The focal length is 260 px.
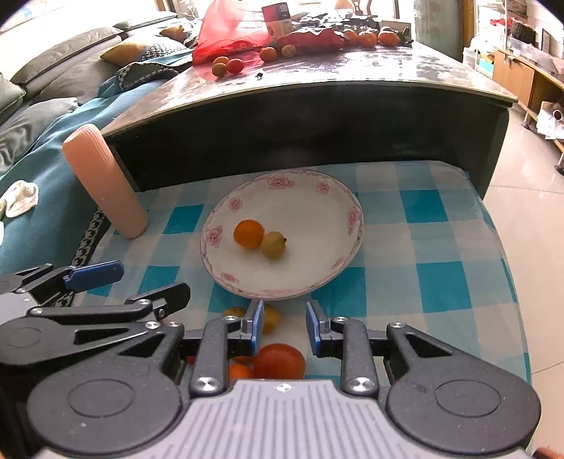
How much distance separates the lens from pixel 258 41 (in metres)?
0.567

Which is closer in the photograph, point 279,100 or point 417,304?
point 417,304

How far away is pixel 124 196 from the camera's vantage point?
0.321 metres

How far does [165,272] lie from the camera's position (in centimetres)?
31.7

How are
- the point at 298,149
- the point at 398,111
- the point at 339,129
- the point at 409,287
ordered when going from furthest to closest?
1. the point at 298,149
2. the point at 339,129
3. the point at 398,111
4. the point at 409,287

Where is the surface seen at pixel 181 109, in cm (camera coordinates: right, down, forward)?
(-13.4, -18.0, 29.7)

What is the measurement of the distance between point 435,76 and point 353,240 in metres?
0.250

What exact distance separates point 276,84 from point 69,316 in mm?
299

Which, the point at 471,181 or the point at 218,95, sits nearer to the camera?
the point at 218,95

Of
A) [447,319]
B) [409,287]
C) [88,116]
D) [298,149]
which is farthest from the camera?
[88,116]

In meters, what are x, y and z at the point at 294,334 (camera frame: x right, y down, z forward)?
(0.011, 0.084, 0.240)

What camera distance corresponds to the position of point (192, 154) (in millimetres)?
371

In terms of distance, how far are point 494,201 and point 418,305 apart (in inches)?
29.36

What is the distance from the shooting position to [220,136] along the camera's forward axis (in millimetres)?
340

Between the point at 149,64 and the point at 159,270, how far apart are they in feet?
2.135

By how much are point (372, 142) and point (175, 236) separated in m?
0.305

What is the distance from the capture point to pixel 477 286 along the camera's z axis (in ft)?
0.716

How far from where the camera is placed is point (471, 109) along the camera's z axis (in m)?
0.247

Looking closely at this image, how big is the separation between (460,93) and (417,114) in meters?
0.068

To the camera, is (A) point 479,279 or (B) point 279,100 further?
(B) point 279,100

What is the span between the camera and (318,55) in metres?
0.378

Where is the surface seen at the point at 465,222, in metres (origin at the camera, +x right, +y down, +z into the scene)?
(0.224, -0.028, 0.266)

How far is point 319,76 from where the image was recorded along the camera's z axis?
268 mm
